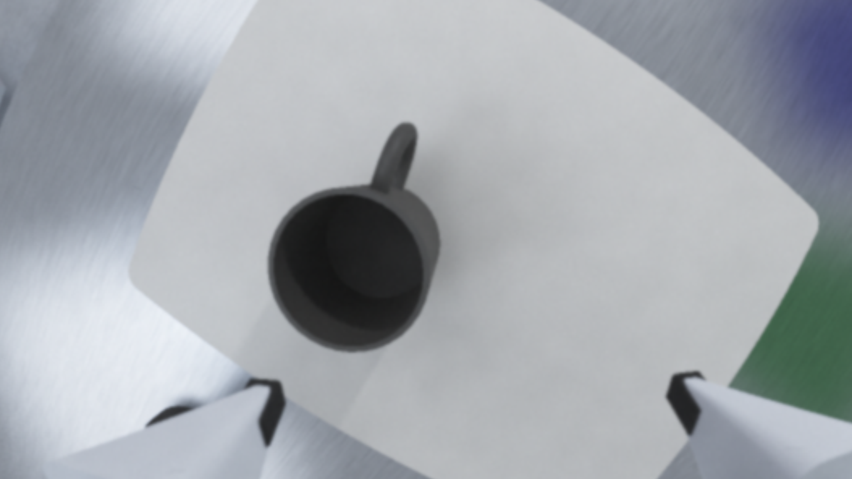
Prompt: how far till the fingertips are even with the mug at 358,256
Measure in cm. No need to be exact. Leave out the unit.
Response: 19

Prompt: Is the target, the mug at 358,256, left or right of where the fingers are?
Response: left

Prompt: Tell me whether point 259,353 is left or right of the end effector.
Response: left

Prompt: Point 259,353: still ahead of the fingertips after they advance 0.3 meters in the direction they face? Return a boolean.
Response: false

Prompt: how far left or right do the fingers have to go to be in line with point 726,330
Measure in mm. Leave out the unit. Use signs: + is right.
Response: 200

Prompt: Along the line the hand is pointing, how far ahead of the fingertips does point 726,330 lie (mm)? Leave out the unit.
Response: 172

